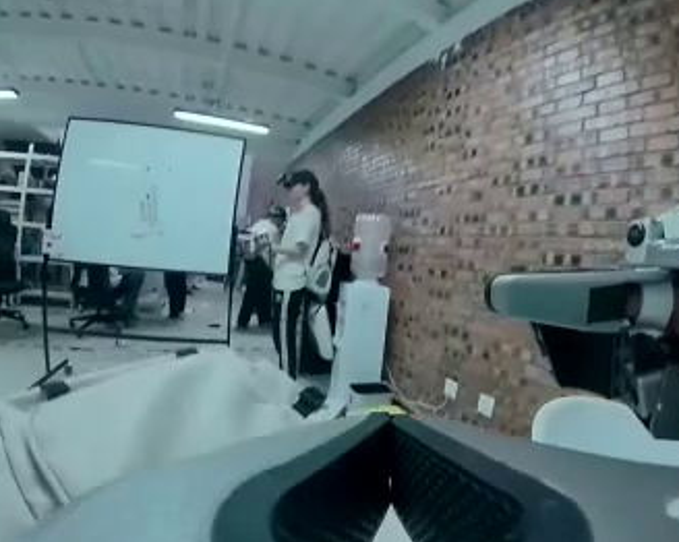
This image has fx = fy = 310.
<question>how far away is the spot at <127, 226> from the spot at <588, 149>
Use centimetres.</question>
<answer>250.0 cm</answer>
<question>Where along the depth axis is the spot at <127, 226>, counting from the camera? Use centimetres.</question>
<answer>182.1 cm</answer>
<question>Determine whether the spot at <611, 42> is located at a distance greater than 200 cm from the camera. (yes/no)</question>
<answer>no</answer>
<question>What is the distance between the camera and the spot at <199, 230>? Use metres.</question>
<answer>1.954 m</answer>
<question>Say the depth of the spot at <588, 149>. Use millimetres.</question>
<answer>953 mm</answer>
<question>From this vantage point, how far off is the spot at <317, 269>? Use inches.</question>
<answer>80.6 in</answer>
